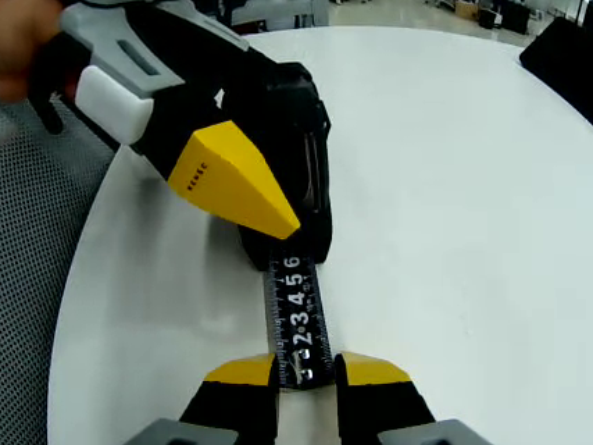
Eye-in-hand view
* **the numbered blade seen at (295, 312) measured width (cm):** 2.4
